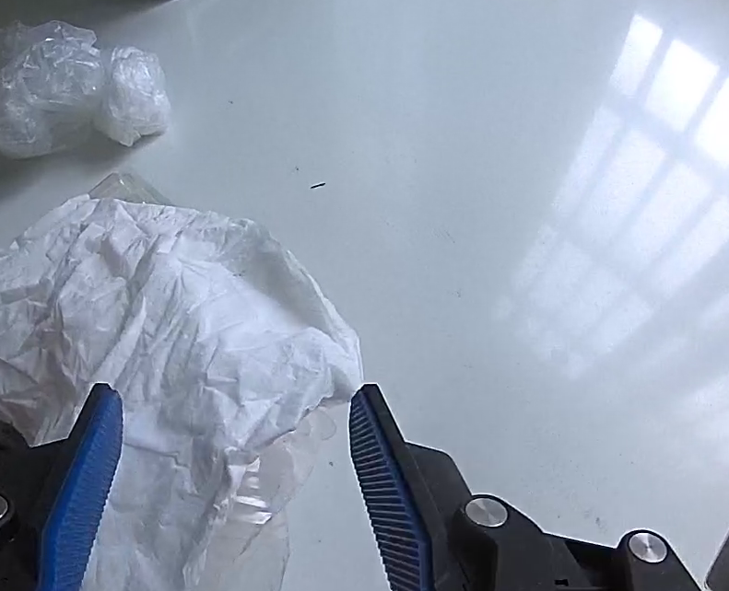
the spot at pixel (70, 196) camera distance - 22.0 centimeters
the spot at pixel (219, 294) camera distance - 13.2 centimeters
the spot at pixel (380, 494) camera distance - 9.9 centimeters
the spot at pixel (375, 91) camera distance - 25.0 centimeters
the spot at pixel (226, 19) camera distance - 27.1 centimeters
the spot at pixel (374, 98) camera distance - 24.7 centimeters
the spot at pixel (127, 392) depth estimate - 11.9 centimeters
